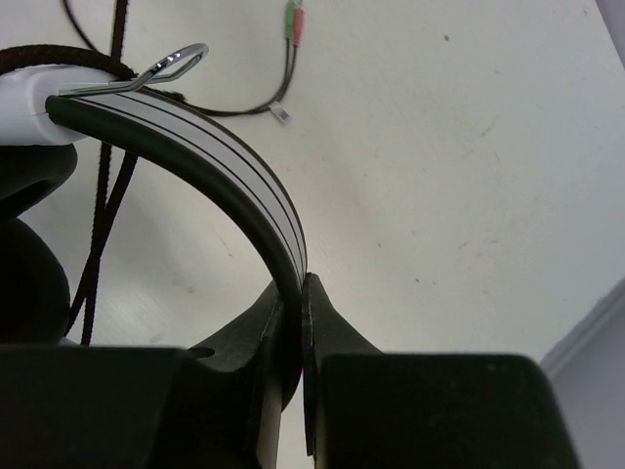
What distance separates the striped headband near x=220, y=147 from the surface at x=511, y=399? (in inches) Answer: 3.9in
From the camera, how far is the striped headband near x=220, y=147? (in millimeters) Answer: 112mm
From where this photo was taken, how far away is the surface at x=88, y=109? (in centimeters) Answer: 9.4cm
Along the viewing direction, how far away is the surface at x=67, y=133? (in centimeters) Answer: 9.8cm
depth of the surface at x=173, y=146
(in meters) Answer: 0.097m
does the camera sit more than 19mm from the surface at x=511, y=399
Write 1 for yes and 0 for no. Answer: 1
